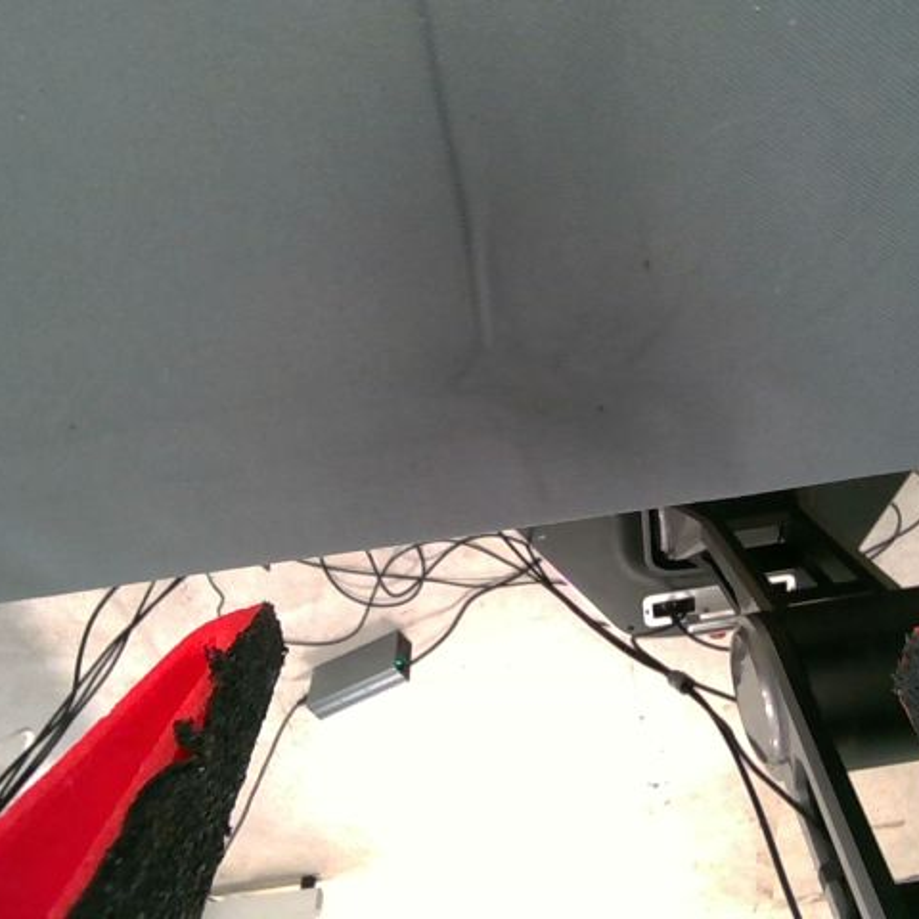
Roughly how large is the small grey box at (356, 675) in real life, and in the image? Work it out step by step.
Actual span: about 22.2 cm
Edge pixels: (307, 697), (411, 652)
Span in the image = sqrt((411 - 307)^2 + (697 - 652)^2) = 113 px
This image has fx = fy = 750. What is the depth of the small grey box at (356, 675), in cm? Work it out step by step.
Depth = focal length * actual span / span in the image = 750 * 22.2 / 113 = 147.3 cm
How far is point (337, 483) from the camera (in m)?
0.23
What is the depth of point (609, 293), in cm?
21.0
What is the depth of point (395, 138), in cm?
18.4
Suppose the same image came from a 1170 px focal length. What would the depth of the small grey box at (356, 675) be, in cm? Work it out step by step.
Depth = focal length * actual span / span in the image = 1170 * 22.2 / 113 = 229.9 cm
